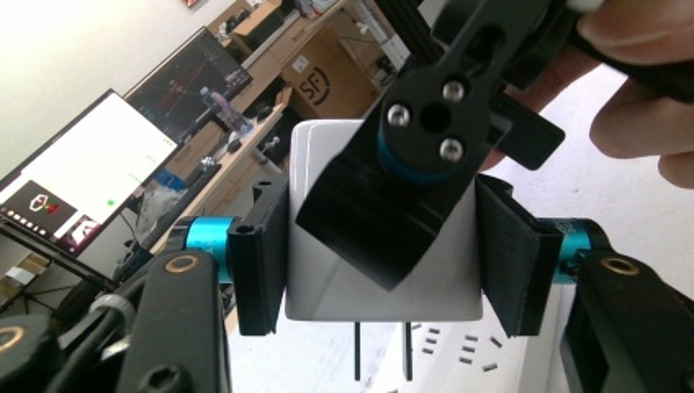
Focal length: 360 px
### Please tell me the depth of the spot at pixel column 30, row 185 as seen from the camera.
Approximately 1.32 m

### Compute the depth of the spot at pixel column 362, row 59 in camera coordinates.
Approximately 2.77 m

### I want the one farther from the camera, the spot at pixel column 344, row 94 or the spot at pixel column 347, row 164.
The spot at pixel column 344, row 94

